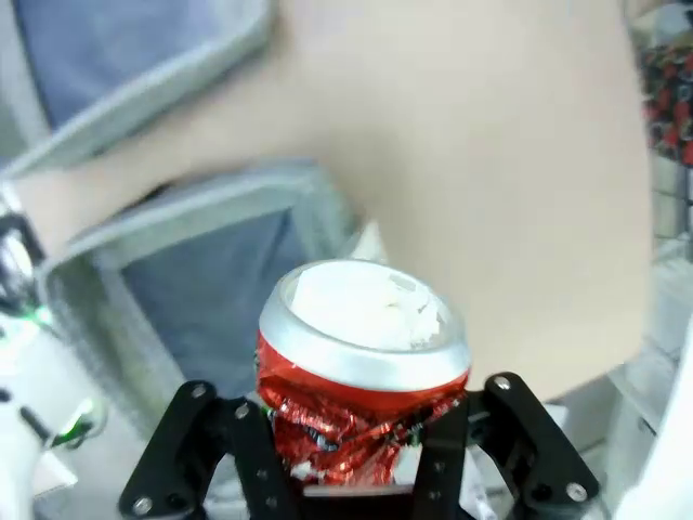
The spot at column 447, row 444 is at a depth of 0.087 metres.
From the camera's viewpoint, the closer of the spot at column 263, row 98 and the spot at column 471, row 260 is the spot at column 263, row 98.
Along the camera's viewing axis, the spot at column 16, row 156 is 0.211 metres out.
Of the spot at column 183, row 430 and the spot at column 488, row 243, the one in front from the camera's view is the spot at column 183, row 430.
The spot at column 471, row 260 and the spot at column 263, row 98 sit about 0.221 metres from each other.
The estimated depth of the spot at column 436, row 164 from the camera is 0.301 metres.
